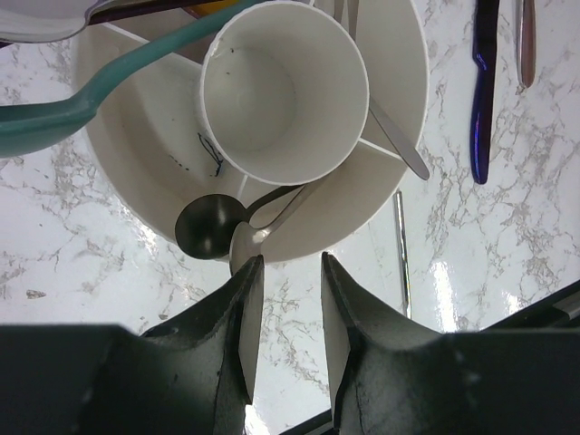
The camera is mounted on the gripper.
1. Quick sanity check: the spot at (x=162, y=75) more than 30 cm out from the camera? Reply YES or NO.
NO
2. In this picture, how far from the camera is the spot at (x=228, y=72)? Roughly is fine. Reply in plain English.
The distance from the camera to the spot at (x=228, y=72) comes out to 21 cm.
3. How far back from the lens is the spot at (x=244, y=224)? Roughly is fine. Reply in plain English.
The estimated depth of the spot at (x=244, y=224) from the camera is 16 cm.
